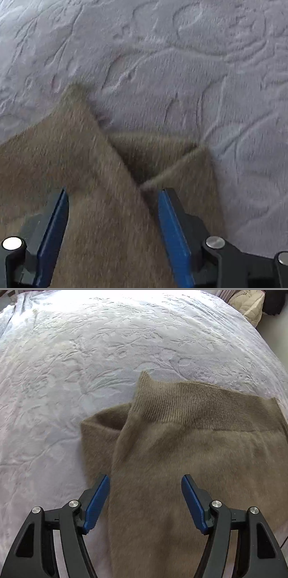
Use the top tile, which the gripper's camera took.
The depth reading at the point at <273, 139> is 129 mm.
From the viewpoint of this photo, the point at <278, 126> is 129 mm away.
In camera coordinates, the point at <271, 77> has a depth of 134 mm.
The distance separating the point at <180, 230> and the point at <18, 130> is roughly 174 mm.
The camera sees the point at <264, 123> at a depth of 132 mm.
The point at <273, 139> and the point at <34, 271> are 131 mm apart.
